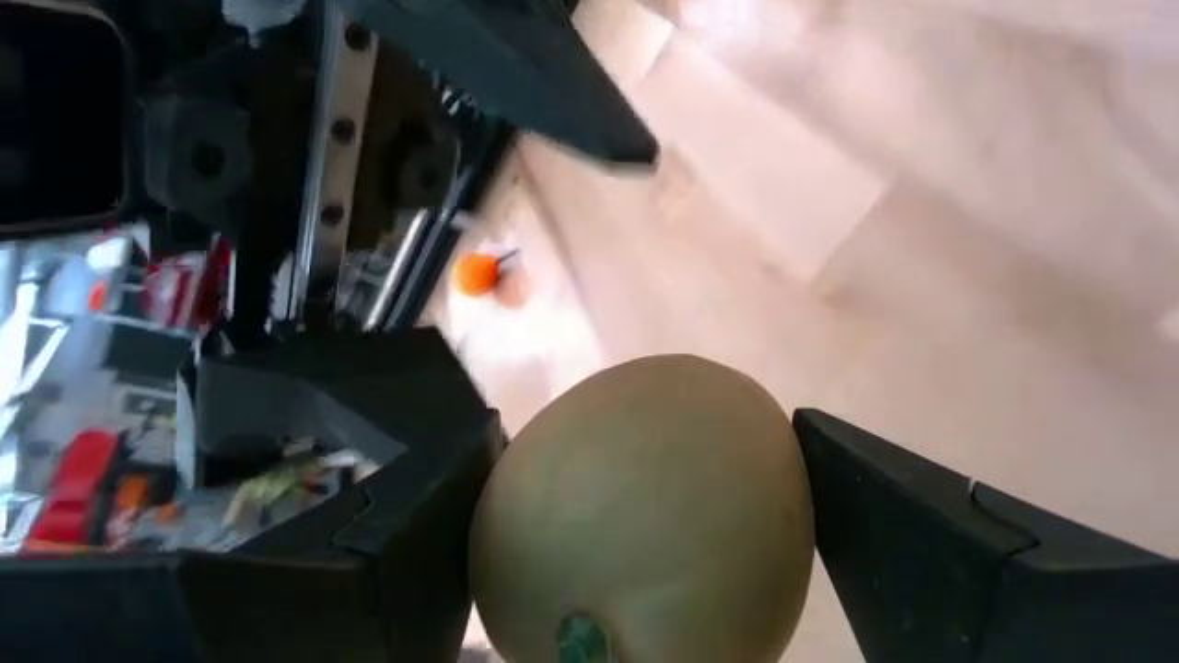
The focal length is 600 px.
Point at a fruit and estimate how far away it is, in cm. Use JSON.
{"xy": [645, 525], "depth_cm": 7.3}
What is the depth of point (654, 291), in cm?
27.1
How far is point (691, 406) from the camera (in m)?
0.084
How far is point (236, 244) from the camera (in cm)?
13.5
